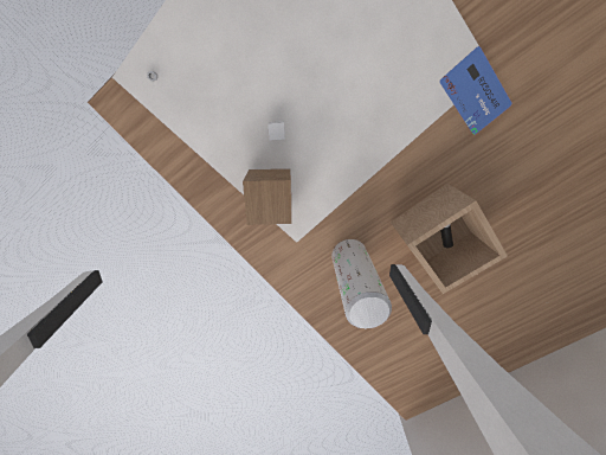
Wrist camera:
The spot at column 406, row 199 appears at a camera distance of 41.8 centimetres.
Measured from the camera, the closer of the block at pixel column 276, row 130 and the bin at pixel column 465, row 241 is the block.
The camera sees the can at pixel column 360, row 286 at a depth of 33.5 centimetres.
The distance of the bin at pixel column 465, row 241 from the spot at column 406, row 199 is about 11.2 centimetres.
Weighing the spot at column 298, row 435 against the spot at column 530, row 242 for camera distance, the nearer is the spot at column 530, row 242.
Between the battery at pixel column 446, row 236 and the card at pixel column 476, row 90, the one that comes first in depth is the card.
